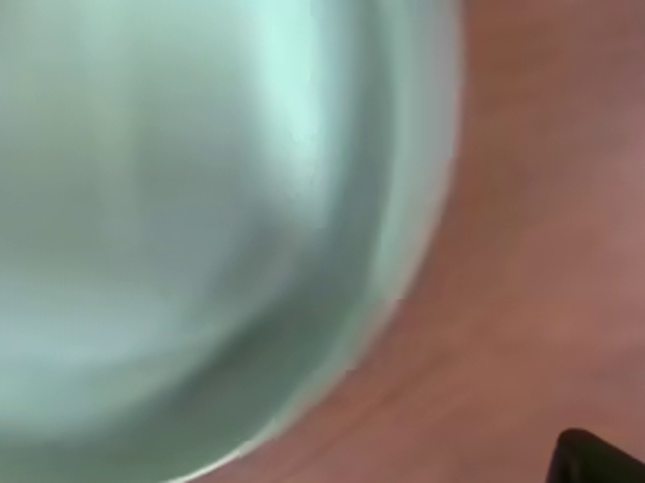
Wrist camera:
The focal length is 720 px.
Input: Tell me the distance from the viewpoint to point <260, 464>. Report lengths in millimetres. Answer in a sentence.
Output: It's 191 mm away.
Input: Tell me the distance from the viewpoint to point <515, 14>. Report lengths in millimetres. Answer in a sentence.
Output: It's 147 mm away.
Input: Tell me the distance from the viewpoint to point <311, 426>. Report lengths in millimetres. Answer in a sentence.
Output: It's 184 mm away.
